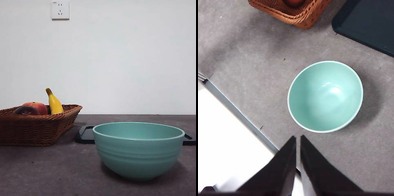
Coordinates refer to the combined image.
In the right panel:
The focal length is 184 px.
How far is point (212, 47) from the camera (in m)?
0.52
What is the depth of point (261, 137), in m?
0.36
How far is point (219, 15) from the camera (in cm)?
56.4
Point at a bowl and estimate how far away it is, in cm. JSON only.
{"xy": [325, 96], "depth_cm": 33.6}
